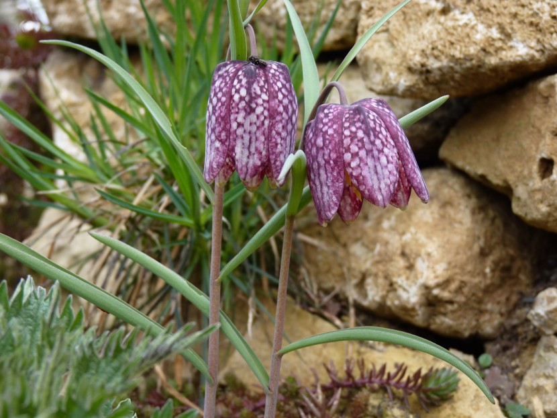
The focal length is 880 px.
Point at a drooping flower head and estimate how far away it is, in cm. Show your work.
Pixel: (360, 159)
Edge pixels: (318, 108), (400, 207)
Apparent span = √((400 - 318)² + (207 - 108)²) = 129 px
Actual span ≈ 4.0 cm
Depth = focal length · actual span / apparent span = 880 · 4.0 / 129 = 27.3 cm
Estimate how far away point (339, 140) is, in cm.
27.1
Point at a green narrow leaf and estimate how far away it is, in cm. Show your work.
Pixel: (391, 339)
Edge pixels: (284, 347), (486, 385)
Apparent span = √((486 - 284)² + (385 - 347)²) = 206 px
Actual span ≈ 6.7 cm
Depth = focal length · actual span / apparent span = 880 · 6.7 / 206 = 28.6 cm
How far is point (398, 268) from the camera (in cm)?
42.0
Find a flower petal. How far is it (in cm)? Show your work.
Pixel: (280, 117)
Edge pixels: (279, 185), (280, 64)
Apparent span = √((280 - 279)² + (185 - 64)²) = 121 px
Actual span ≈ 3.8 cm
Depth = focal length · actual span / apparent span = 880 · 3.8 / 121 = 27.6 cm
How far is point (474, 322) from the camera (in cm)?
40.9
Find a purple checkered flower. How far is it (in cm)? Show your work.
Pixel: (249, 121)
Edge pixels: (245, 186), (259, 58)
Apparent span = √((259 - 245)² + (186 - 58)²) = 129 px
Actual span ≈ 4.0 cm
Depth = focal length · actual span / apparent span = 880 · 4.0 / 129 = 27.3 cm
